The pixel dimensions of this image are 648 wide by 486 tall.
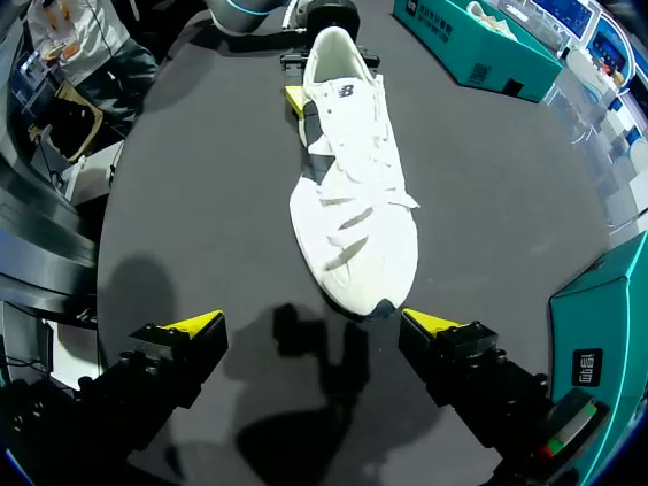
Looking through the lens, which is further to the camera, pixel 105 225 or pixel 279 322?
pixel 105 225

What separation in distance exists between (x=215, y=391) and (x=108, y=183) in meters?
0.71

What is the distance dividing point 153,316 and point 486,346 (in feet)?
0.97

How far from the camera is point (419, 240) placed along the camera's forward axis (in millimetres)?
249

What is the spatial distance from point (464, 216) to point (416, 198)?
0.07m

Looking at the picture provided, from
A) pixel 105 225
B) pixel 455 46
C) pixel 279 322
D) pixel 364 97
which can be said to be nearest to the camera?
pixel 364 97

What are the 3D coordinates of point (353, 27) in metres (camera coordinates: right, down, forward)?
(0.041, -0.267, 0.213)

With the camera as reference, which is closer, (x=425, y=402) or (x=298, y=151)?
(x=425, y=402)

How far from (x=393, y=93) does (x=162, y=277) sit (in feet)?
1.34

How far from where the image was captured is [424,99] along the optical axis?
31.7 centimetres

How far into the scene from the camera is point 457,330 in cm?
8.0

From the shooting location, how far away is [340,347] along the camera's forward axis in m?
0.22

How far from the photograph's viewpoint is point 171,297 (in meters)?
0.23

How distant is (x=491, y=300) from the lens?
9.02 inches

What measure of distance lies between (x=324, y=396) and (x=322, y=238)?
15.4 centimetres

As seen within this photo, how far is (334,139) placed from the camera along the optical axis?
17.9cm

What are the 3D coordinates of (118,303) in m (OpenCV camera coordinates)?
(-0.253, 0.082, 0.217)

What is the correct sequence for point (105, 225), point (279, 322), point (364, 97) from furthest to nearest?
point (105, 225) > point (279, 322) > point (364, 97)

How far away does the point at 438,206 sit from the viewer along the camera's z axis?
0.859 feet

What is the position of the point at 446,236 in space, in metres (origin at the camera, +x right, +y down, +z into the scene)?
(0.138, -0.006, 0.251)

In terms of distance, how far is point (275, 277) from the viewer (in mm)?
236

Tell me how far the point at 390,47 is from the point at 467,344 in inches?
20.89
